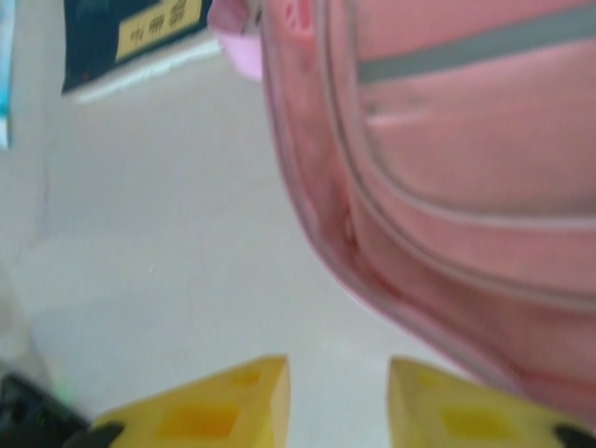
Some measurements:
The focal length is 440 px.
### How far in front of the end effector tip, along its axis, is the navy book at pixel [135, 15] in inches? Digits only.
11.1

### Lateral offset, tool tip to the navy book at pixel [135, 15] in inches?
left: 5.9

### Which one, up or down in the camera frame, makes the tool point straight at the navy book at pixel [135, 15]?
up

